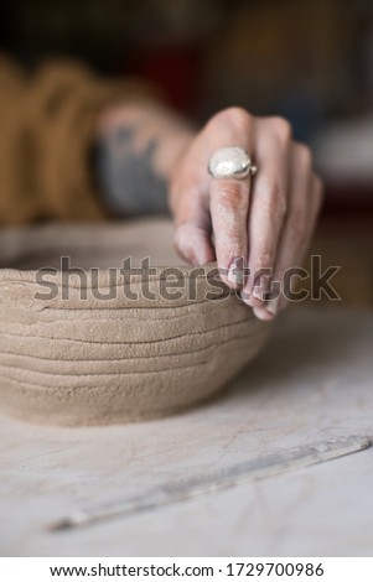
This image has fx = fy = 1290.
Give me the range from the camera to the metal tool on table.
1) 34.8 cm 2) 54.4 cm
2

What's the distance to the spot at column 104, row 258 from the camera position?
1) 75.6 cm 2) 125.9 cm
1

Which is the far one, the spot at column 43, row 235 or the spot at column 172, row 315?
1) the spot at column 172, row 315 2) the spot at column 43, row 235
2

Please report the distance between the lens and the spot at column 133, row 425.
1) 34.2 cm 2) 61.5 cm
2

Judging from the image, how far is the large oval ring at pixel column 231, row 164 from the spot at column 172, row 315?
1) 16.1 cm 2) 9.0 cm
2

How much is the distance from the metal tool on table at pixel column 216, row 481 to the spot at column 104, row 258?
1) 39.7 cm 2) 65.0 cm 3) 24.2 cm
3

